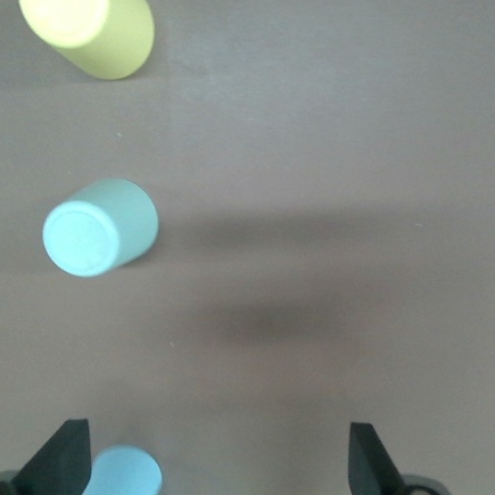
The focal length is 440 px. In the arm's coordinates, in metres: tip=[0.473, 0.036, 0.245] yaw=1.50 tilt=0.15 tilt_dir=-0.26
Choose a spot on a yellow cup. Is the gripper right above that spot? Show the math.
Yellow cup: pixel (105, 34)
Going straight down, the gripper lands at: (246, 266)
Offset right in the image ≈ -0.089 m
Offset up in the image ≈ 0.176 m
Image right, in the arm's axes = (cos(yaw), sin(yaw)) = (cos(1.50), sin(1.50)) = (0.071, 0.997)
Image up, in the arm's axes = (-sin(yaw), cos(yaw)) = (-0.997, 0.071)
Move = offset right × image right + offset up × image up = -0.089 × (0.071, 0.997) + 0.176 × (-0.997, 0.071) = (-0.182, -0.076) m
Target = tip + move = (0.473, 0.036) + (-0.182, -0.076) = (0.291, -0.040) m
Length of the move = √((-0.182)² + (-0.076)²) = 0.197 m
Lined up (within 0.02 m)? 0.197 ≥ 0.02, so no
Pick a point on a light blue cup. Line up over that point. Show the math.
Light blue cup: pixel (99, 230)
Going straight down, the gripper lands at: (246, 266)
Offset right in the image ≈ -0.100 m
Offset up in the image ≈ 0.048 m
Image right, in the arm's axes = (cos(yaw), sin(yaw)) = (cos(1.50), sin(1.50)) = (0.071, 0.997)
Image up, in the arm's axes = (-sin(yaw), cos(yaw)) = (-0.997, 0.071)
Move = offset right × image right + offset up × image up = -0.100 × (0.071, 0.997) + 0.048 × (-0.997, 0.071) = (-0.055, -0.096) m
Target = tip + move = (0.473, 0.036) + (-0.055, -0.096) = (0.418, -0.060) m
Length of the move = √((-0.055)² + (-0.096)²) = 0.111 m
Already lined up (within 0.02 m)? 0.111 ≥ 0.02, so no
